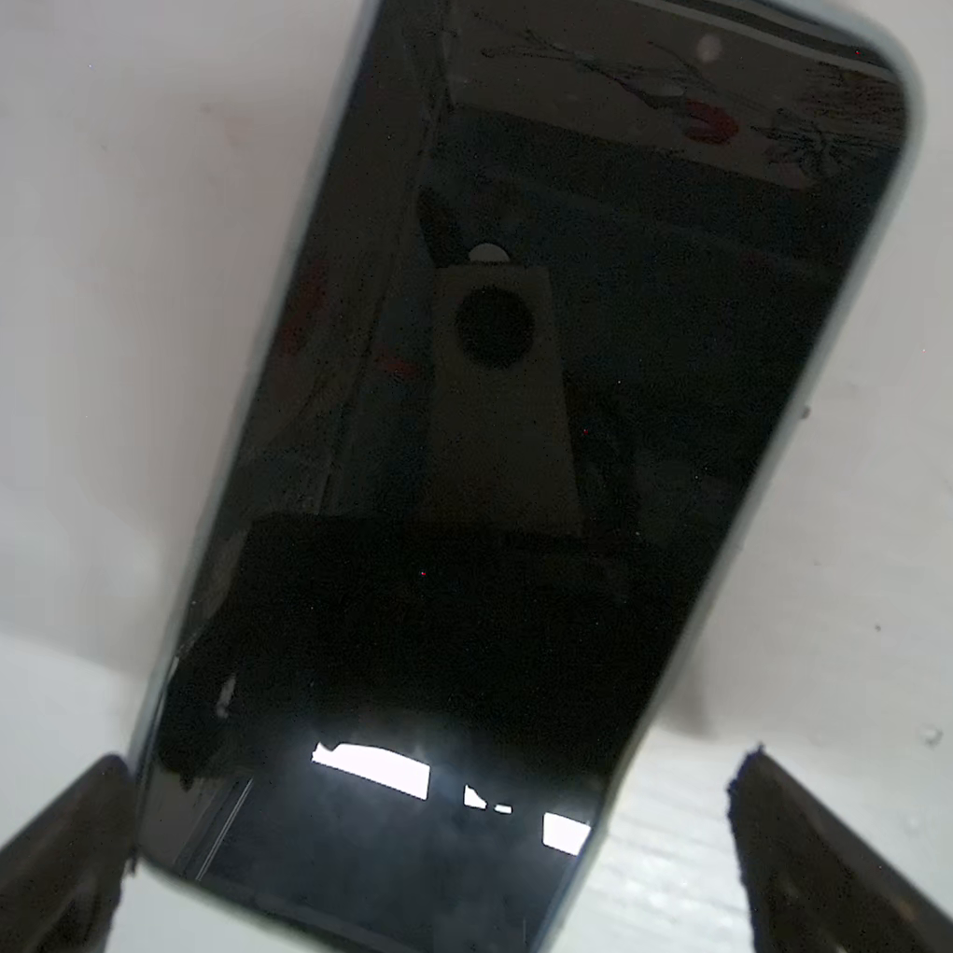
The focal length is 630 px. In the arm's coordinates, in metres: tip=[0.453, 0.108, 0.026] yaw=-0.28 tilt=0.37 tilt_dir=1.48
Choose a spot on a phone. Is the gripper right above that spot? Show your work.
Phone: pixel (616, 145)
Where the gripper would land: (427, 753)
Gap right in the image ≈ 0.027 m
Gap up in the image ≈ 0.088 m
Image right, in the arm's axes = (cos(yaw), sin(yaw)) = (cos(-0.28), sin(-0.28)) = (0.961, -0.276)
Image up, in the arm's axes = (-sin(yaw), cos(yaw)) = (0.276, 0.961)
Move = gap right × image right + gap up × image up = 0.027 × (0.961, -0.276) + 0.088 × (0.276, 0.961) = (0.050, 0.077) m
Target = tip + move = (0.453, 0.108) + (0.050, 0.077) = (0.503, 0.185) m
Length of the move = √(0.050² + 0.077²) = 0.092 m
Lined up (within 0.02 m)? 0.092 ≥ 0.02, so no
